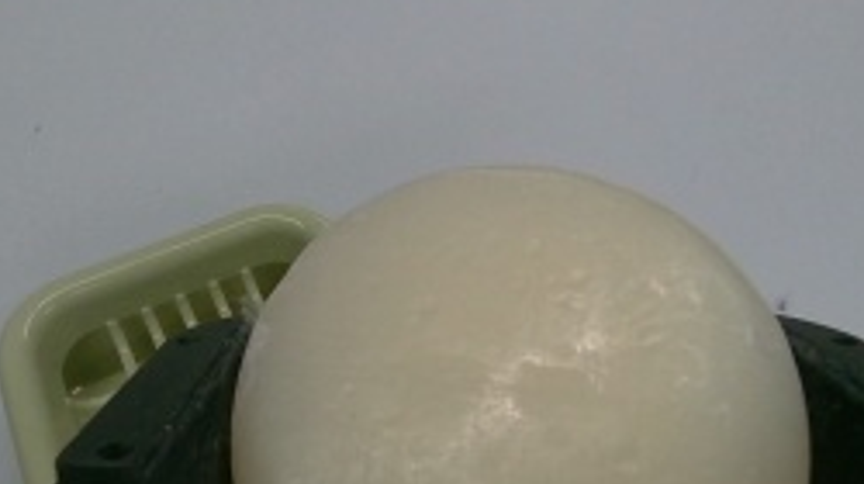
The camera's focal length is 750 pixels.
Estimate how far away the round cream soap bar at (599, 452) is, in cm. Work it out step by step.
True span: about 6.0 cm
Edges: (233, 452), (806, 452)
Span in the image = 806 - 233 = 573 px
Depth = focal length * true span / span in the image = 750 * 6.0 / 573 = 7.9 cm
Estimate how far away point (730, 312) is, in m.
0.08
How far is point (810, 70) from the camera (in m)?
0.27
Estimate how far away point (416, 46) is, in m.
0.27
